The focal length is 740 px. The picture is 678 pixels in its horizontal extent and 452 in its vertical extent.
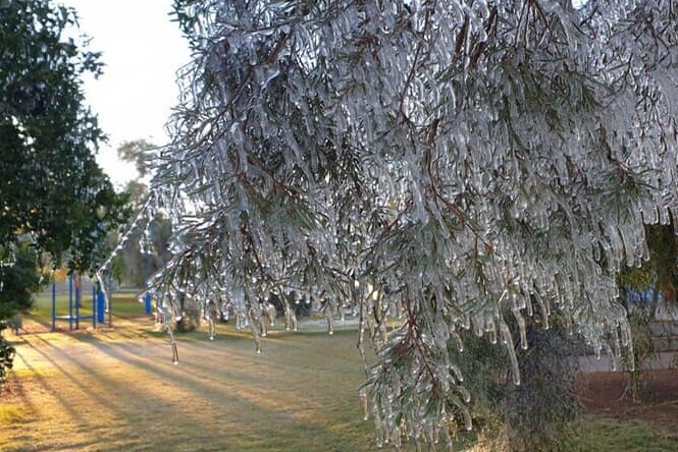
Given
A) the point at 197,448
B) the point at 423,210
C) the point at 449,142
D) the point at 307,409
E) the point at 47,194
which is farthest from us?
the point at 307,409

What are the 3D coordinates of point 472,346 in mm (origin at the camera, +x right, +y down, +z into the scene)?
(898, 812, 4991)

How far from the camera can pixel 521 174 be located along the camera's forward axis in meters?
1.46

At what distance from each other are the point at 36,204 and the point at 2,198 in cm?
21

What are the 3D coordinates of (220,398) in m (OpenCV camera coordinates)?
(-1.44, 2.11, 9.05)

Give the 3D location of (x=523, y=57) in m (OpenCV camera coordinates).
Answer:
(0.36, -0.33, 1.46)

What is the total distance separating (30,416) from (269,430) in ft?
9.42

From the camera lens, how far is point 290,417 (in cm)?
776

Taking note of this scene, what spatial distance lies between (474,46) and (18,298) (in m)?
7.86

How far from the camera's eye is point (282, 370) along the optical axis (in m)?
11.5

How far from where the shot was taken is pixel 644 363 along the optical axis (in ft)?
21.5

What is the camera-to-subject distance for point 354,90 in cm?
137

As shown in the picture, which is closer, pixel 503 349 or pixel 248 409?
pixel 503 349

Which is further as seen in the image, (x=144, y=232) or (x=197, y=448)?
(x=197, y=448)

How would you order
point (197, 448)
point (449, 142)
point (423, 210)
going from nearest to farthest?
point (423, 210), point (449, 142), point (197, 448)

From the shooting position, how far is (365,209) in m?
1.80

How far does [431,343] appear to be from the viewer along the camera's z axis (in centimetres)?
132

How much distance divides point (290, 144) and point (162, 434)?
20.4 feet

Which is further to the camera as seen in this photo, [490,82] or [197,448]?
[197,448]

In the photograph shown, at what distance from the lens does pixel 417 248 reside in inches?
49.0

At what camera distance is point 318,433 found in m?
6.97

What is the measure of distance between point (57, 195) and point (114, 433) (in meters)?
3.20

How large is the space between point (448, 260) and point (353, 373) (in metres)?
9.82
